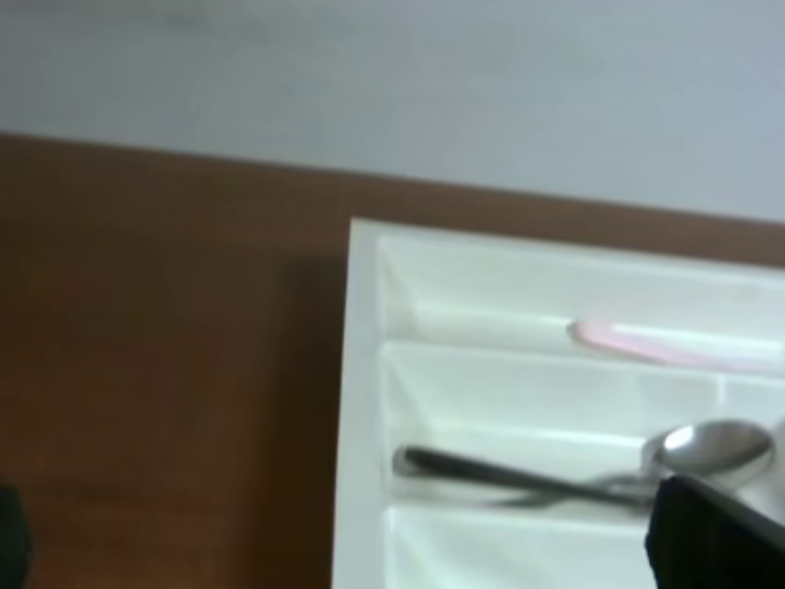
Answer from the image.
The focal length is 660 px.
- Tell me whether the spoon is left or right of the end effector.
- right
